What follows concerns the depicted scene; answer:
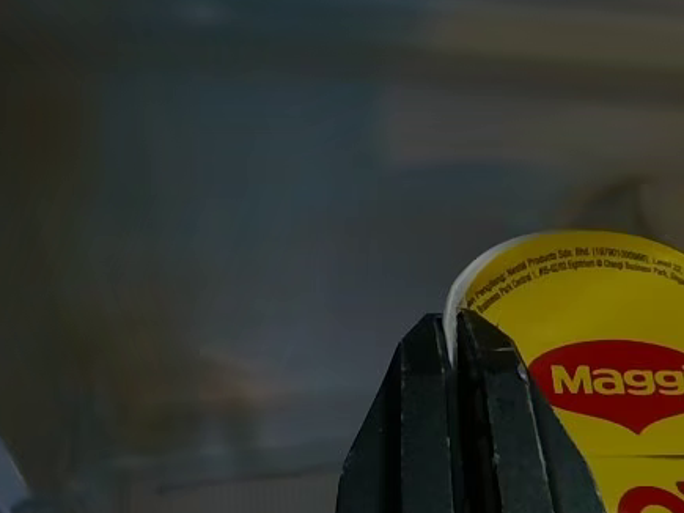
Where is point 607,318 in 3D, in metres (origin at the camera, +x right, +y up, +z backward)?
(0.056, -0.013, -0.129)

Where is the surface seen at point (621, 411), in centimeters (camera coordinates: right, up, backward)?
(5.5, -3.1, -12.0)

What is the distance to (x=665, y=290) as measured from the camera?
5.19 inches

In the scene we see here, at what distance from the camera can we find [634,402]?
121 millimetres

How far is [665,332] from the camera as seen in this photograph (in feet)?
0.421

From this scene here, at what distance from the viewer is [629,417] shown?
119mm

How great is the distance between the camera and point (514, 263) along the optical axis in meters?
0.131

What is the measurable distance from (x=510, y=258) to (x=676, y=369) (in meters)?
0.041

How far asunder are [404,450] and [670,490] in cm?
6.8

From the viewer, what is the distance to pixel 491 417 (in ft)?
0.250

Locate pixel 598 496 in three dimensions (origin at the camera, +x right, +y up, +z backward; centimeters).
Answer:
(2.9, -2.7, -6.9)

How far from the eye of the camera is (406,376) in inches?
3.39

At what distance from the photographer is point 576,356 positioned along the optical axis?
12.5 cm

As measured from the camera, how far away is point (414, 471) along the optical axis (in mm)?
71
